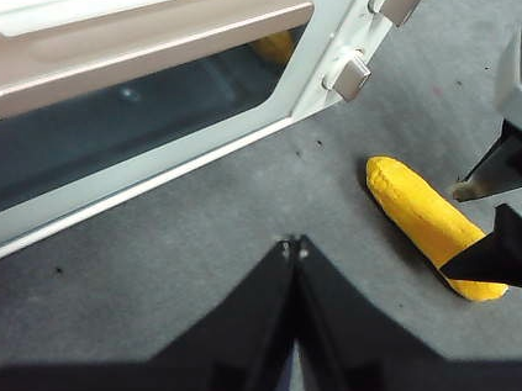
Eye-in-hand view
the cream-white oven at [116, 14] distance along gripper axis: 9.4 centimetres.
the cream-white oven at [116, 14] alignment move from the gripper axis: Left by 6.3 centimetres, then up by 4.4 centimetres.
